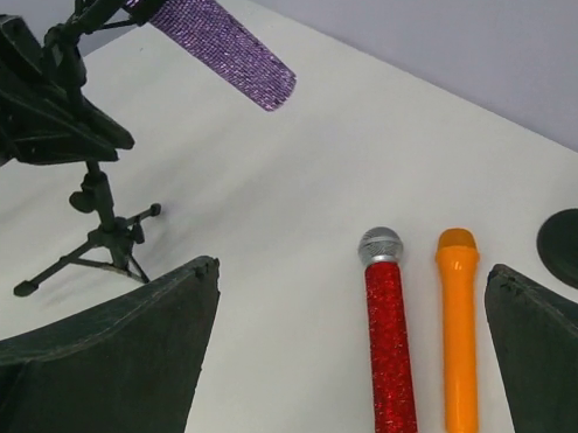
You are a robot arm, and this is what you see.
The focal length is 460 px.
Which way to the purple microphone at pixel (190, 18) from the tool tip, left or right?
Left

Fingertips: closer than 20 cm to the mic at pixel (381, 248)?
No

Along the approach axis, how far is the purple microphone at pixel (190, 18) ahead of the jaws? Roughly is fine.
~19 cm

